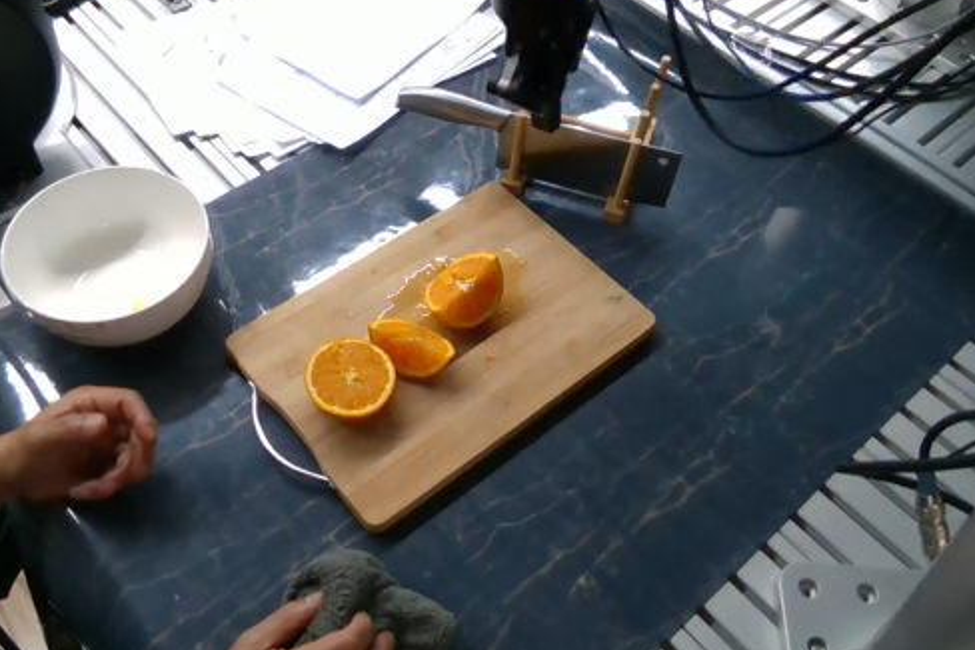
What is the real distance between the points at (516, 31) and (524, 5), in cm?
2.5
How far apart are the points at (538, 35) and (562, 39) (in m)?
0.04
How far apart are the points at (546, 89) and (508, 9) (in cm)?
8.7
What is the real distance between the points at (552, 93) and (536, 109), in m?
0.02
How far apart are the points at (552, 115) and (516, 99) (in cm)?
7.5
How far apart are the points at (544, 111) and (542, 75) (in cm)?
3.6
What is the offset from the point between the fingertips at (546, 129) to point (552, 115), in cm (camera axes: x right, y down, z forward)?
0.2, -0.7, -2.7
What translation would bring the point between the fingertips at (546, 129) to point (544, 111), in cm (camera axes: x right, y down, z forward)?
-0.6, -0.9, -3.3
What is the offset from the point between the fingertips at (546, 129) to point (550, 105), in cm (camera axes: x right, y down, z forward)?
-0.2, -1.2, -4.1
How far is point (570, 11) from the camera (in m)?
0.67
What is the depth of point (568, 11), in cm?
66.6
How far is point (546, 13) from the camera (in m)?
0.66
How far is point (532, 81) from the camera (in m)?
0.74
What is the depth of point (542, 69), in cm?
72.0
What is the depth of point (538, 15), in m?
0.66
